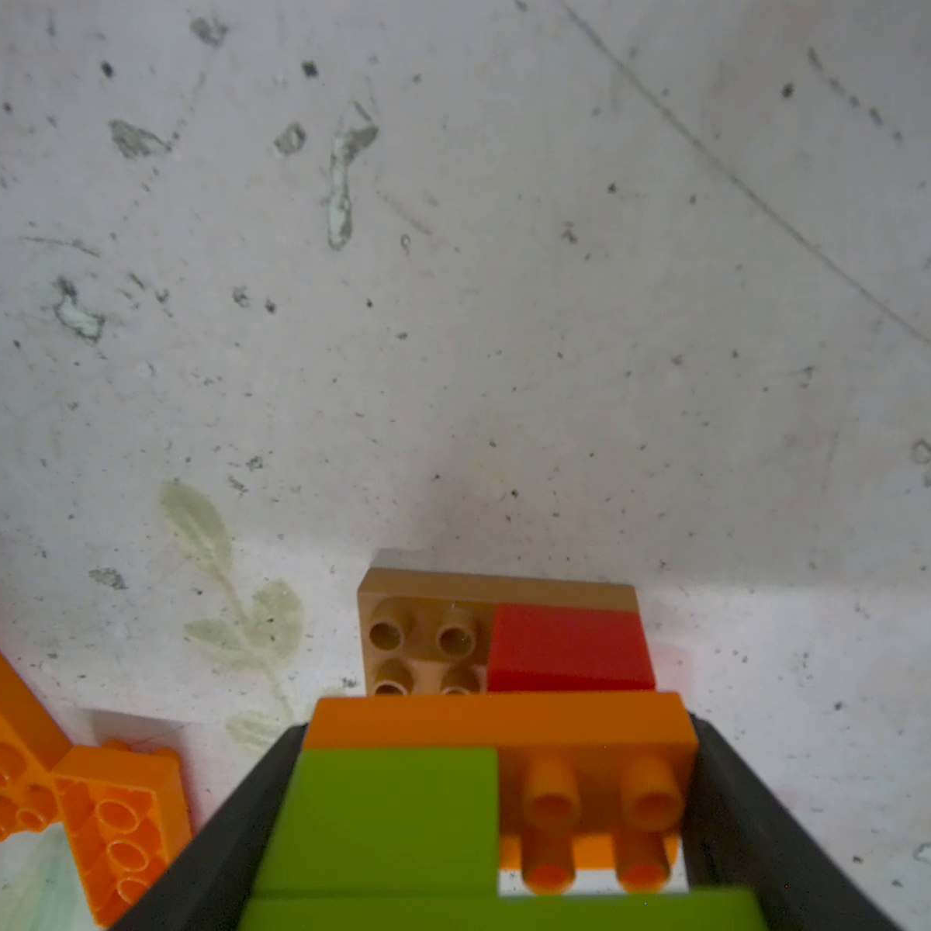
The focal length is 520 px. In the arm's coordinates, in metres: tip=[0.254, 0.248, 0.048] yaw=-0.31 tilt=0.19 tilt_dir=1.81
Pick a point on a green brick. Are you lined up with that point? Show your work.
Green brick: pixel (390, 814)
Going straight down, the gripper lands at: (495, 753)
Error right in the image: about -0.013 m
Error up in the image: about 0.010 m (measured parallel to the ground, though from here the point appears below the landing spot)
Image right, in the arm's axes = (cos(yaw), sin(yaw)) = (cos(-0.31), sin(-0.31)) = (0.952, -0.305)
Image up, in the arm's axes = (-sin(yaw), cos(yaw)) = (0.305, 0.952)
Move = error right * image right + error up * image up = -0.013 * (0.952, -0.305) + 0.010 * (0.305, 0.952) = (-0.009, 0.013) m
New position = tip + move = (0.254, 0.248) + (-0.009, 0.013) = (0.245, 0.261) m
Length of the move = sqrt((-0.009)^2 + 0.013^2) = 0.016 m
Lined up (within 0.02 m)? 0.016 < 0.02, so yes
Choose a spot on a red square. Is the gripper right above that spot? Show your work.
Red square: pixel (568, 649)
Going straight down, the gripper lands at: (495, 753)
Error right in the image: about 0.013 m
Error up in the image: about 0.011 m
Image right, in the arm's axes = (cos(yaw), sin(yaw)) = (cos(-0.31), sin(-0.31)) = (0.952, -0.305)
Image up, in the arm's axes = (-sin(yaw), cos(yaw)) = (0.305, 0.952)
Move = error right * image right + error up * image up = 0.013 * (0.952, -0.305) + 0.011 * (0.305, 0.952) = (0.016, 0.007) m
New position = tip + move = (0.254, 0.248) + (0.016, 0.007) = (0.270, 0.255) m
Length of the move = sqrt(0.016^2 + 0.007^2) = 0.017 m
Lined up (within 0.02 m)? 0.017 < 0.02, so yes
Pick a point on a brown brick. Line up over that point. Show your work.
Brown brick: pixel (417, 636)
Going straight down, the gripper lands at: (495, 753)
Error right in the image: about -0.020 m
Error up in the image: about 0.004 m
Image right, in the arm's axes = (cos(yaw), sin(yaw)) = (cos(-0.31), sin(-0.31)) = (0.952, -0.305)
Image up, in the arm's axes = (-sin(yaw), cos(yaw)) = (0.305, 0.952)
Move = error right * image right + error up * image up = -0.020 * (0.952, -0.305) + 0.004 * (0.305, 0.952) = (-0.018, 0.010) m
New position = tip + move = (0.254, 0.248) + (-0.018, 0.010) = (0.236, 0.258) m
Length of the move = sqrt((-0.018)^2 + 0.010^2) = 0.021 m
Lined up before the move (within 0.02 m)? 0.021 >= 0.02, so no
